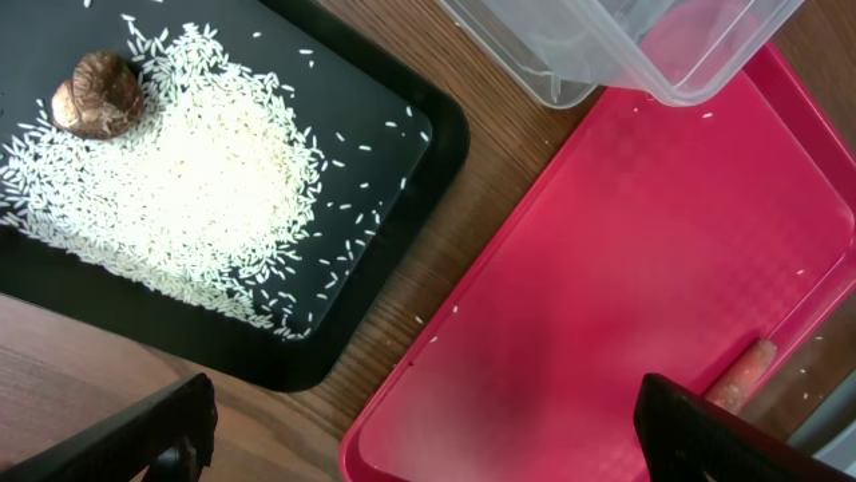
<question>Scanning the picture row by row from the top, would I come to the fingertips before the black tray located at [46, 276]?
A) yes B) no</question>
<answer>B</answer>
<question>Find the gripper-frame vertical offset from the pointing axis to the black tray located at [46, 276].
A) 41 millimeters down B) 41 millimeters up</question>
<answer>A</answer>
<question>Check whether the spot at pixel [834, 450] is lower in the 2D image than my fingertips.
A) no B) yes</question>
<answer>B</answer>
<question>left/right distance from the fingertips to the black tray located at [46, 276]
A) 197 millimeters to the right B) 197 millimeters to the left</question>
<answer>B</answer>
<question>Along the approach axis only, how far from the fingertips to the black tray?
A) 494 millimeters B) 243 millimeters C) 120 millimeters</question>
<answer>C</answer>
